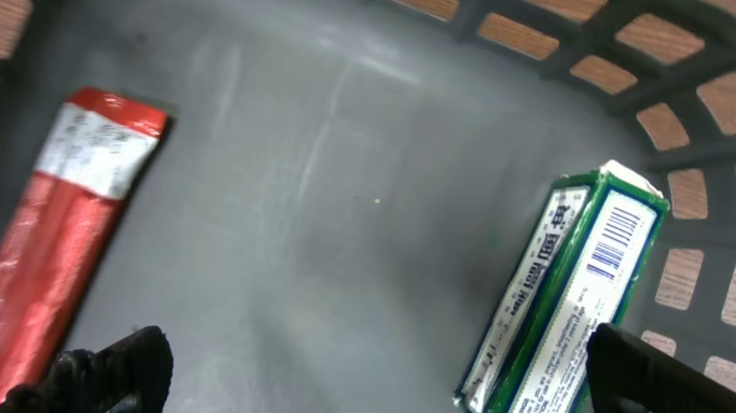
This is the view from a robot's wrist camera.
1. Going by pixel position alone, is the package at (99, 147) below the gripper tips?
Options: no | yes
no
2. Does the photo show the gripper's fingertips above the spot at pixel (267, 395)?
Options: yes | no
yes
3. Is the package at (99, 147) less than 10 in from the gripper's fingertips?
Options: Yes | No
Yes
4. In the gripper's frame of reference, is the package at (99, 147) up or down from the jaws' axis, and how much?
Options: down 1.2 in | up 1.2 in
up 1.2 in
